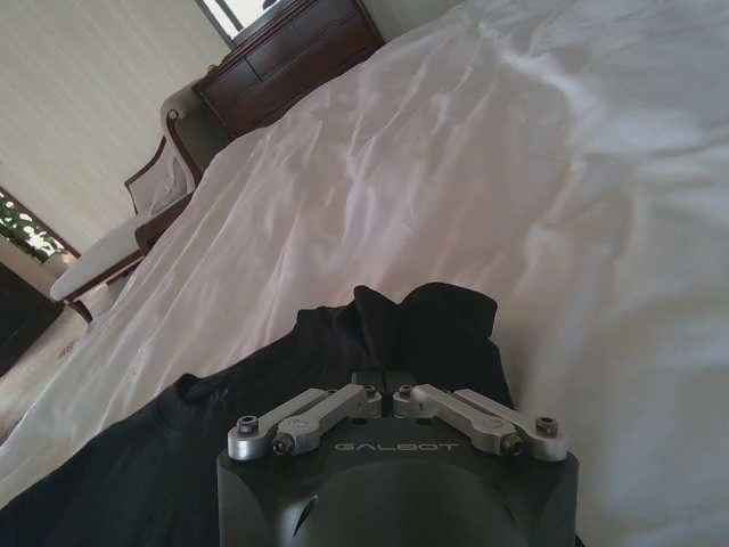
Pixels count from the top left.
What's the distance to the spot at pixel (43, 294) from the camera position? I'd say 4271mm.
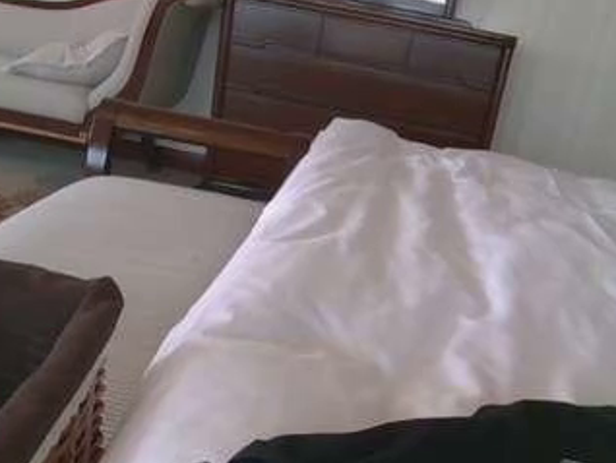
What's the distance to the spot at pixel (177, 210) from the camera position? I'd say 1473mm.
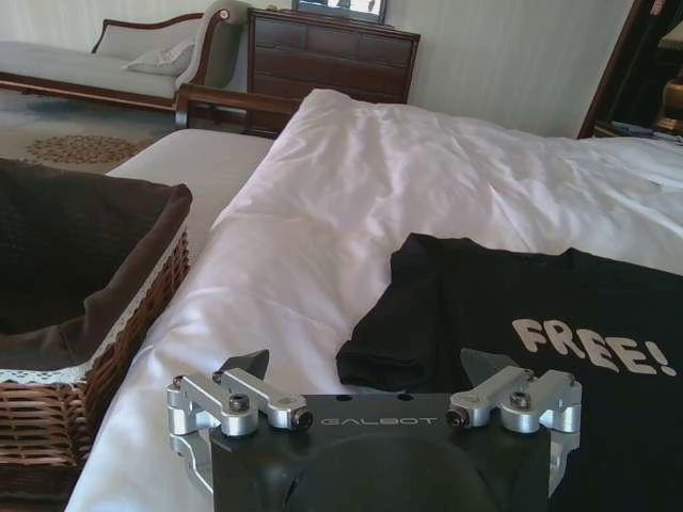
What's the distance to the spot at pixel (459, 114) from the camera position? I'd say 3413mm.
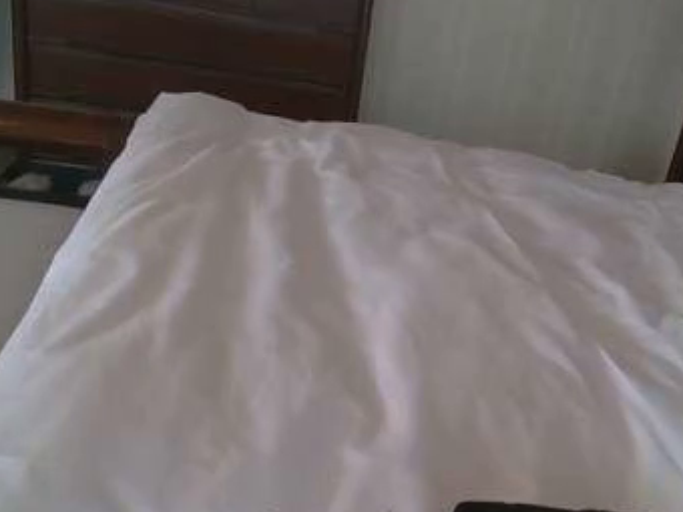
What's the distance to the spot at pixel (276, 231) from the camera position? I'd say 832mm.
